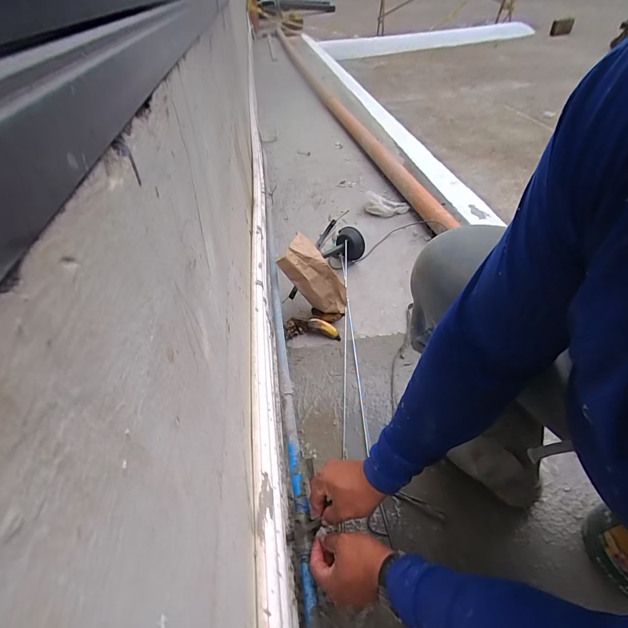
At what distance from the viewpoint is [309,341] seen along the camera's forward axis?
3.292 ft

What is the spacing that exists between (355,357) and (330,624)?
55.2 cm

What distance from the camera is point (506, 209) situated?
198.1cm

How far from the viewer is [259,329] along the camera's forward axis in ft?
2.22

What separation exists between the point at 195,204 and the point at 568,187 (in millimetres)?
285

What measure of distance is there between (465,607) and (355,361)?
637 mm

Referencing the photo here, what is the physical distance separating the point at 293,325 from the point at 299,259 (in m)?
0.20

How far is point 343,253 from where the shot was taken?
123.1 centimetres

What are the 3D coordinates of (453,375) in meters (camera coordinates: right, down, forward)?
(0.160, 0.071, 0.402)

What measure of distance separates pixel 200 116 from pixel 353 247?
0.89 meters

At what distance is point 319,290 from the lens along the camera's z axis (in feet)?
3.21

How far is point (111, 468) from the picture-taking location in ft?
0.41

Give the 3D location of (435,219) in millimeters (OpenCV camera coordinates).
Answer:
(466, -361, 1337)

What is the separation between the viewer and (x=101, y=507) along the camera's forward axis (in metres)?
0.12

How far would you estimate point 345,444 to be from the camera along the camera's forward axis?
0.78 m

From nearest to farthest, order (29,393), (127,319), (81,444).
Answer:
(29,393) → (81,444) → (127,319)

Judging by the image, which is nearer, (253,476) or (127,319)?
(127,319)

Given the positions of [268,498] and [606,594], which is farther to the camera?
[606,594]

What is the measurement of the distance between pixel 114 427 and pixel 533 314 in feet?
1.02

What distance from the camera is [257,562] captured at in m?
0.40

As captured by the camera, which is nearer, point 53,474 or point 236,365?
point 53,474

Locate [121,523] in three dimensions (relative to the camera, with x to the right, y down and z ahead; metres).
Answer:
(-0.071, 0.077, 0.128)

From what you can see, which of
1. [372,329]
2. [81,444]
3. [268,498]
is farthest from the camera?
[372,329]
